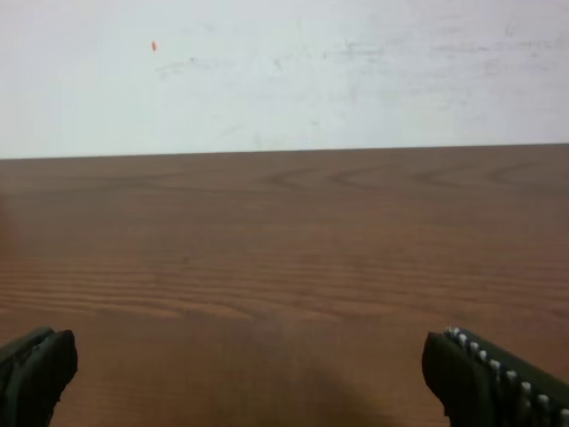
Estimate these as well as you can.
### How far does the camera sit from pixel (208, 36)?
532mm from the camera.

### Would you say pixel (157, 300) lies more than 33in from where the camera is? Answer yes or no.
No.

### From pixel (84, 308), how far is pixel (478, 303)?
I'd say 340mm.

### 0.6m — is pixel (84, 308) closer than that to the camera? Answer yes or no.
Yes.

